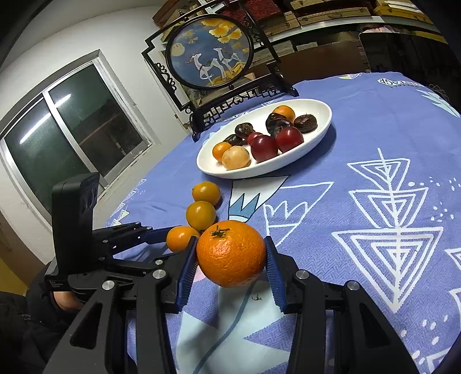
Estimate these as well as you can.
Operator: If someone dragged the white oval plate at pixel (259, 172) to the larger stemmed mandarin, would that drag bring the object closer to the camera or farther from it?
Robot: Closer.
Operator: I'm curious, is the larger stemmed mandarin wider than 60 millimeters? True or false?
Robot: False.
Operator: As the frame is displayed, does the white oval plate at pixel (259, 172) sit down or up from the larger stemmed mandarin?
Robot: Up.
